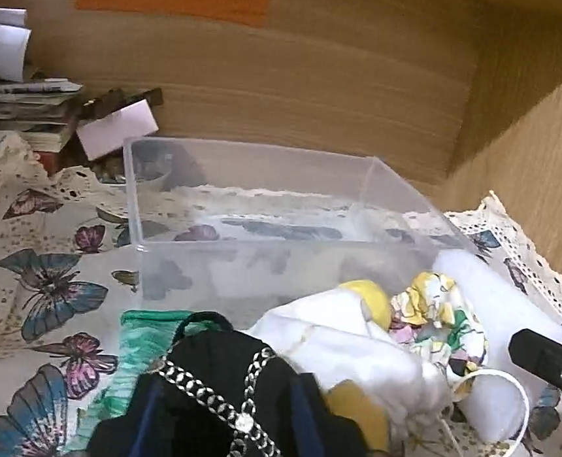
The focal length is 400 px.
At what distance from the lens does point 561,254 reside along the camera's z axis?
39.0 cm

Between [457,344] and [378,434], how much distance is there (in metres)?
0.105

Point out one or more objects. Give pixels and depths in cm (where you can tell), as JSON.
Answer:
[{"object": "clear bin", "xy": [267, 203]}, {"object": "black studded cap", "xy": [228, 451], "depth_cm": 12.1}]

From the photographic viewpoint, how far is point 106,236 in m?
0.309

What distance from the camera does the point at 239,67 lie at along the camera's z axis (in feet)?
1.400

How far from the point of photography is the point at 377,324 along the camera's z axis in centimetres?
24.4

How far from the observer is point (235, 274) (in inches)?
9.01

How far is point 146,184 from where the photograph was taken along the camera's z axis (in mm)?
351

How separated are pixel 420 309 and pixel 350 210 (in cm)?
20.9

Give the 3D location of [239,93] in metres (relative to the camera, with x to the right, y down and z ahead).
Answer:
(-0.044, -0.155, 0.442)

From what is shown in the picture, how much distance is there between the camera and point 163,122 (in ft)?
1.403

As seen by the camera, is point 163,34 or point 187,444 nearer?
point 187,444

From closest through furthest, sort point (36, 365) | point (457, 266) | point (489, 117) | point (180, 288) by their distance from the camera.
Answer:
point (36, 365) → point (180, 288) → point (457, 266) → point (489, 117)

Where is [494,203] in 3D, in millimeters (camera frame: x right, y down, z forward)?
(285, -41, 483)

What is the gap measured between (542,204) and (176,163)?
421mm

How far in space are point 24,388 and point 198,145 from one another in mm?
240

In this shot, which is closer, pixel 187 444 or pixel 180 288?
pixel 187 444

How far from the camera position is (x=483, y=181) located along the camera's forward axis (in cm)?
51.5
